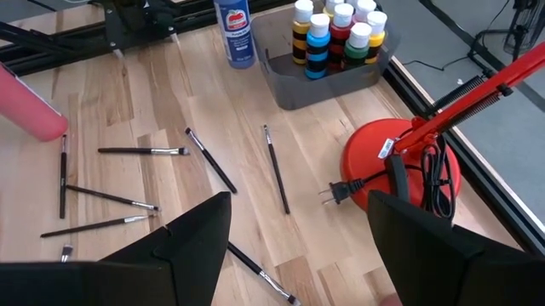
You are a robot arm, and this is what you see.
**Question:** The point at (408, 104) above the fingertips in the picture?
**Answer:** Yes.

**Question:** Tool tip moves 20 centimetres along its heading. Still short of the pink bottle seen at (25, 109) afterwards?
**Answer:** Yes

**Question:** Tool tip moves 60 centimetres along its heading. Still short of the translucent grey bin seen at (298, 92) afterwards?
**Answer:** No

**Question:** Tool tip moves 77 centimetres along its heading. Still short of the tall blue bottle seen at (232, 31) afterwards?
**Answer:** No

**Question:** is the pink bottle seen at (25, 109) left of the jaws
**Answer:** Yes

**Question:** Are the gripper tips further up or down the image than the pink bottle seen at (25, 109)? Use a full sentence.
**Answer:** The gripper tips are further down in the image.

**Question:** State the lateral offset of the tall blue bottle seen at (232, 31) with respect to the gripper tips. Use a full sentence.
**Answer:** Relative to the jaws, the side-to-side position of the tall blue bottle seen at (232, 31) is 8.1 centimetres to the left.

